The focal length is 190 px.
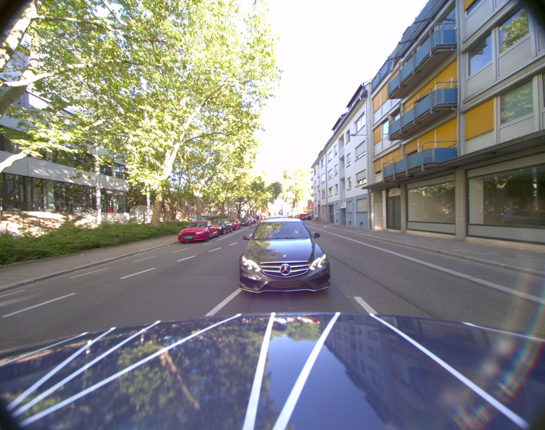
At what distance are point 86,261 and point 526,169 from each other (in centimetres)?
1685

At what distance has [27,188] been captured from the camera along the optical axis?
55.0ft

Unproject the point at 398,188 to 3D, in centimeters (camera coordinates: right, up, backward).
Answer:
(875, 199, -1334)

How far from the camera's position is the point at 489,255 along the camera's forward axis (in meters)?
6.88

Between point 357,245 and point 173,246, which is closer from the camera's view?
point 357,245

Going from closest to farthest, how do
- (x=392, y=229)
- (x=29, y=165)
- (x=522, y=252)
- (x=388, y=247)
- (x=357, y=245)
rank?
(x=522, y=252) → (x=388, y=247) → (x=357, y=245) → (x=392, y=229) → (x=29, y=165)

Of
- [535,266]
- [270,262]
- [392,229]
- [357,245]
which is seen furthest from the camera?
[392,229]

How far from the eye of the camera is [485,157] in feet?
23.2

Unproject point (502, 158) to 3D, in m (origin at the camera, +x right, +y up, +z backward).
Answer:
(8.73, 2.23, -7.29)

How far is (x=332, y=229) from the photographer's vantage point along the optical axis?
2199cm

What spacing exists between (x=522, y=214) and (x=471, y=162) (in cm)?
1013

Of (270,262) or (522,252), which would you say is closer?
(270,262)

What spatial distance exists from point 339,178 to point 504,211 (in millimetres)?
15672

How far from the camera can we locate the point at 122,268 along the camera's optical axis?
272 inches

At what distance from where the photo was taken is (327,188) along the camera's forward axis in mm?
32302

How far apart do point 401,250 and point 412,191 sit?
6.04 metres

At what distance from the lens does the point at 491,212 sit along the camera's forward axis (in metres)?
12.7

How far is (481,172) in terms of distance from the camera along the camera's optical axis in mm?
8133

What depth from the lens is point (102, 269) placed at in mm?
6944

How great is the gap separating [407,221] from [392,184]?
9.00 feet

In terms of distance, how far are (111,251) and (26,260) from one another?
10.1 feet

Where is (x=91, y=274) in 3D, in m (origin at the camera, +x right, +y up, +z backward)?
(-6.07, -1.90, -6.40)

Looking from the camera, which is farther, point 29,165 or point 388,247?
point 29,165
